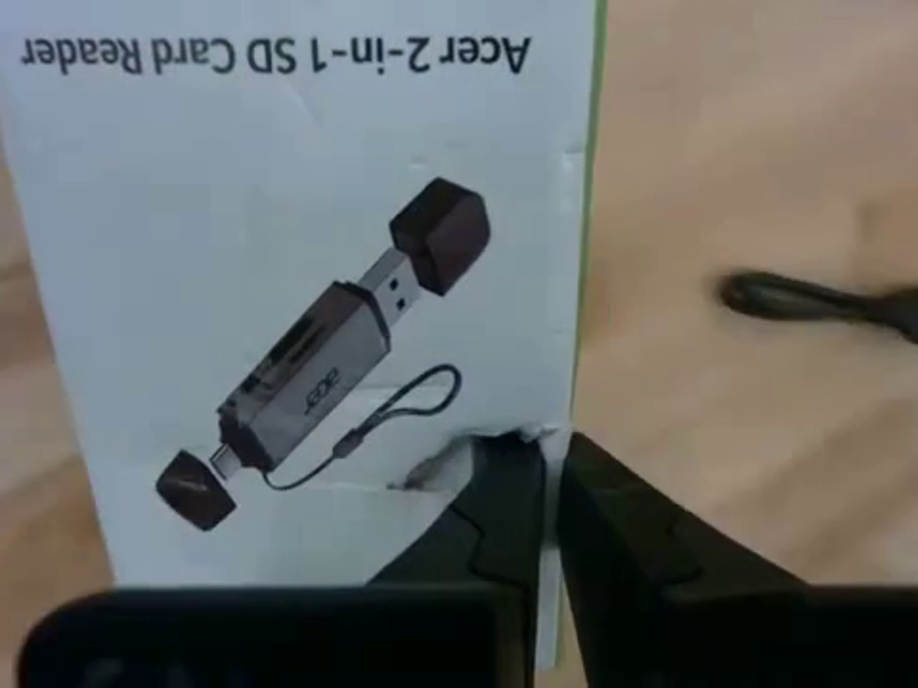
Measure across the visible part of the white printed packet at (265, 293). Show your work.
True span ≈ 8.0 cm
Edges: (41, 293), (578, 293)
Apparent span = 578 − 41 = 537 px
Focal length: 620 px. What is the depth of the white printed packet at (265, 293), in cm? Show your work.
Depth = focal length × true span ÷ apparent span = 620 × 8.0 ÷ 537 = 9.2 cm
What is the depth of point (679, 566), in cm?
6.1
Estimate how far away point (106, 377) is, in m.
0.096
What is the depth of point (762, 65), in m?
0.176
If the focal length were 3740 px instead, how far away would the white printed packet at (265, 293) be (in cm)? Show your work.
Depth = focal length × true span ÷ apparent span = 3740 × 8.0 ÷ 537 = 55.7 cm
